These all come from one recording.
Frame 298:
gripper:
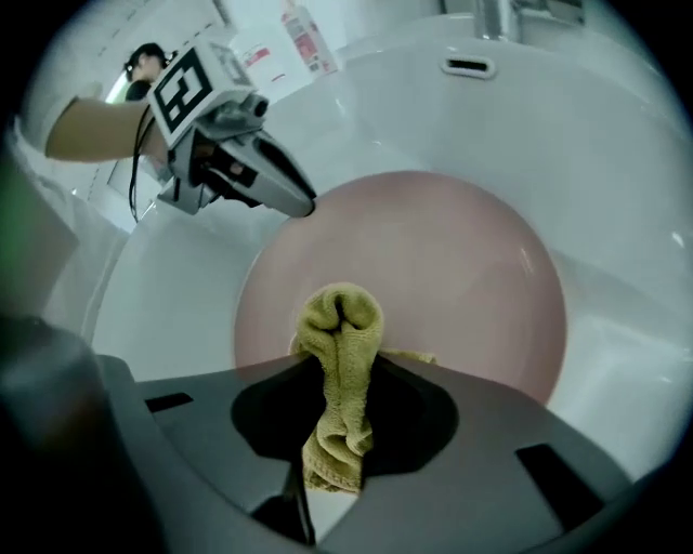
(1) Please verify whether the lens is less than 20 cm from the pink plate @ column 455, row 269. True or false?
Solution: true
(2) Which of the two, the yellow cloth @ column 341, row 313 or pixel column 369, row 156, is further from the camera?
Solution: pixel column 369, row 156
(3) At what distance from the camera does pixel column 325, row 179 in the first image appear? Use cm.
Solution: about 24.1 cm
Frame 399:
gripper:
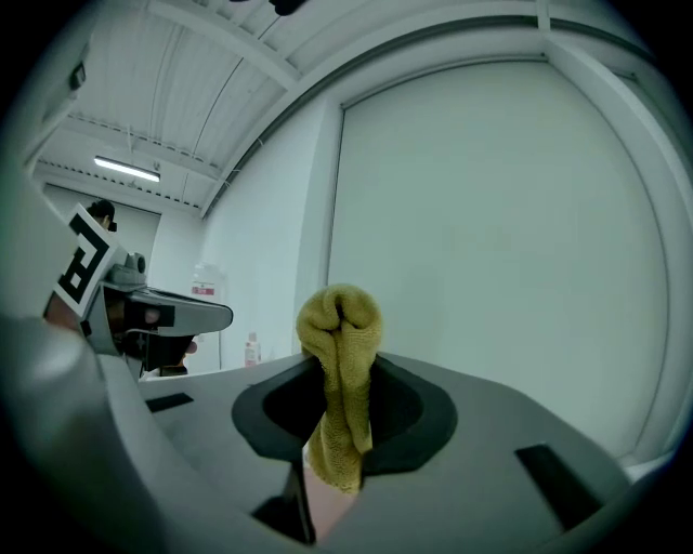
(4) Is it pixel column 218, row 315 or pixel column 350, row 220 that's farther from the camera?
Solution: pixel column 350, row 220
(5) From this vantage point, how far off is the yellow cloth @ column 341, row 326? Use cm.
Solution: about 9.1 cm
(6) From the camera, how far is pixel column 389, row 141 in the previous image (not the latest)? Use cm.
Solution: about 20.4 cm
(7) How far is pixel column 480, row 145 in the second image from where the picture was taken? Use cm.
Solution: about 44.0 cm
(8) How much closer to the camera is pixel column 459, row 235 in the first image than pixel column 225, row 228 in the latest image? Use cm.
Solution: 135.1 cm
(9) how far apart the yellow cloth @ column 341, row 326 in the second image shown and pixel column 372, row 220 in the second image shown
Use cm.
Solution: about 64.5 cm
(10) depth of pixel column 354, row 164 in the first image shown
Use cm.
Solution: about 23.2 cm
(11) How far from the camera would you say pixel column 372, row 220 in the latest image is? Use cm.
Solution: about 67.4 cm
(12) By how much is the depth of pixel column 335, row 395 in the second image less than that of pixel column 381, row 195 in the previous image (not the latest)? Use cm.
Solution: 7.7 cm
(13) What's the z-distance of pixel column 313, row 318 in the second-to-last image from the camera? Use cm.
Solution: about 8.7 cm
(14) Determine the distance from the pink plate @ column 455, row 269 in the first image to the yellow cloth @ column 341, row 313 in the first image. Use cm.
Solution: about 10.0 cm
